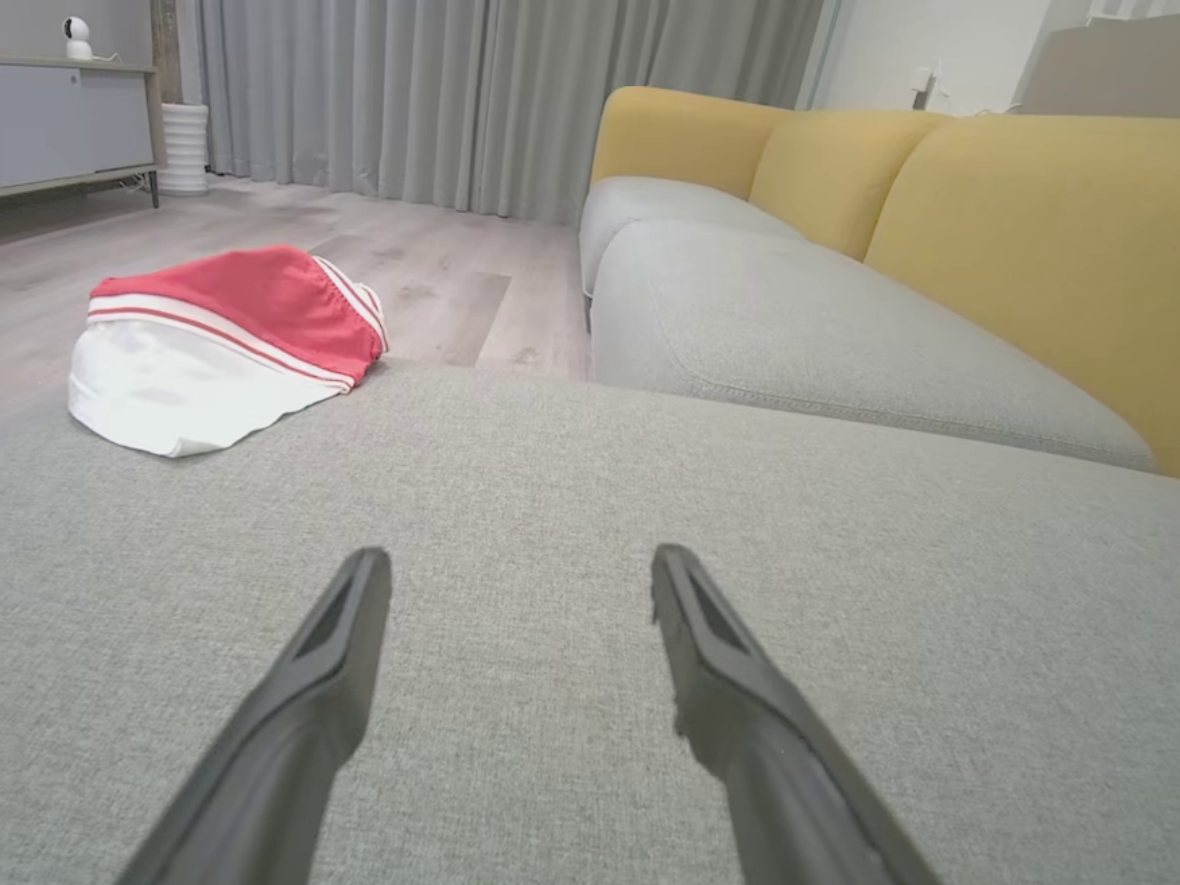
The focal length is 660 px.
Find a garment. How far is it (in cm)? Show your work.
Position in the image: (239, 334)
Opposite edges: (69, 384), (381, 315)
Size in the image = sqrt((381 - 69)^2 + (384 - 315)^2) = 320 px
True size ≈ 19.6 cm
Depth = focal length * true size / size in the image = 660 * 19.6 / 320 = 40.4 cm
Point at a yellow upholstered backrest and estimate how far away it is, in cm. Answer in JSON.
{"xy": [837, 152], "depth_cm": 178.8}
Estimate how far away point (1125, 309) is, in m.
0.794
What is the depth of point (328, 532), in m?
0.283
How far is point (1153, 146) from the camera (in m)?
0.811
